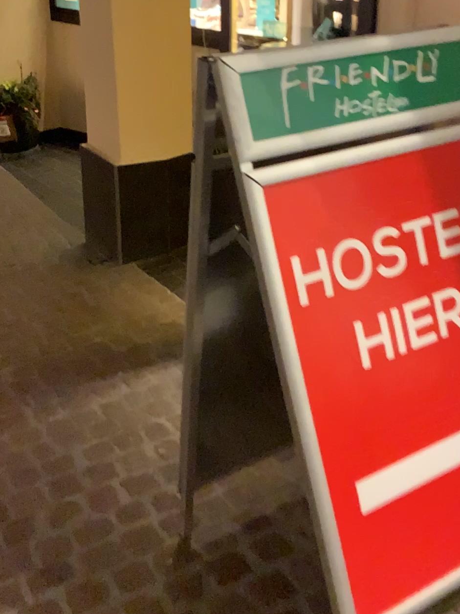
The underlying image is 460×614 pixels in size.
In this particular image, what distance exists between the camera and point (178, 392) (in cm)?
257

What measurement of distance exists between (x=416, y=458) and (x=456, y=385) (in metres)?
0.17

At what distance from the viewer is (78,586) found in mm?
1823

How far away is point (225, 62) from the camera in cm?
126

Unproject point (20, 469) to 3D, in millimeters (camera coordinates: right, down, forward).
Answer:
(-604, 466, 2260)

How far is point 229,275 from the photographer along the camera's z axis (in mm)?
2617

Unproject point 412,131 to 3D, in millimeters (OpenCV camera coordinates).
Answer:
(348, -333, 1469)

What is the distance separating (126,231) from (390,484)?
2.42 m

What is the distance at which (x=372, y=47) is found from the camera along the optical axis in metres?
1.43

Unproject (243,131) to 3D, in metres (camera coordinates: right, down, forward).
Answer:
(0.02, -0.29, 1.28)

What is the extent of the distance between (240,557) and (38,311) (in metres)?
1.74

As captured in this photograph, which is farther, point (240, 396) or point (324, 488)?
point (240, 396)

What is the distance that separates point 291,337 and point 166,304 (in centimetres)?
201

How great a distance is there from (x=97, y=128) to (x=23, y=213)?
4.51 feet

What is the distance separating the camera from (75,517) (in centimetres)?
205

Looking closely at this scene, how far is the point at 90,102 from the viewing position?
11.3 ft

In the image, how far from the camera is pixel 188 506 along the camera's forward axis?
81.6 inches

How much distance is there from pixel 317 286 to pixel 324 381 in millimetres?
168

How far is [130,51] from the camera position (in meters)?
3.31
